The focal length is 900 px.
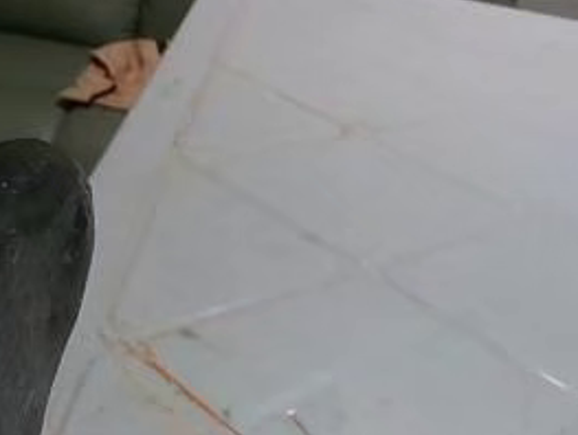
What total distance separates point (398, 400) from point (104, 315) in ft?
0.358

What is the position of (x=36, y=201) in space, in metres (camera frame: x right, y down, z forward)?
(-0.025, -0.002, 0.088)

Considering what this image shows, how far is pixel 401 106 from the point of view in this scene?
57.3cm

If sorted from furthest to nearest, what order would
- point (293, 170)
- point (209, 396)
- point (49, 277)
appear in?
point (293, 170) → point (209, 396) → point (49, 277)

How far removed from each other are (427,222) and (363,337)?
107 mm

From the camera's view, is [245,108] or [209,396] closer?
[209,396]

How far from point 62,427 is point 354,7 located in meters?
0.615

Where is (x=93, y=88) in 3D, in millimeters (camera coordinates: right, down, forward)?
(-259, -171, 1178)

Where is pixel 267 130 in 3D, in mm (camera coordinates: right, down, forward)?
(-12, -49, 500)

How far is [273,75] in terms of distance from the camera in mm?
586

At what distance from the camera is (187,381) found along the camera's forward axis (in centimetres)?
30.5

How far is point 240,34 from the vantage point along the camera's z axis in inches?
26.19

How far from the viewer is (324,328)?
343 millimetres

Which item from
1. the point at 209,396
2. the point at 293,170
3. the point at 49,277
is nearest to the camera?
the point at 49,277

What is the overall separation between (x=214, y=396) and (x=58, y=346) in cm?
21.0

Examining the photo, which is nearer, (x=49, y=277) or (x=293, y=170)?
(x=49, y=277)

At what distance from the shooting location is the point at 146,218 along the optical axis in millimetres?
395

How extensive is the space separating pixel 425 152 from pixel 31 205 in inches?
17.24

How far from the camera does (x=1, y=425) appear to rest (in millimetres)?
78

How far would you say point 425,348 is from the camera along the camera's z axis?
1.126ft

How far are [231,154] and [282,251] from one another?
0.310ft

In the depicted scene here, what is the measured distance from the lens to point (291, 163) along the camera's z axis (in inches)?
18.40
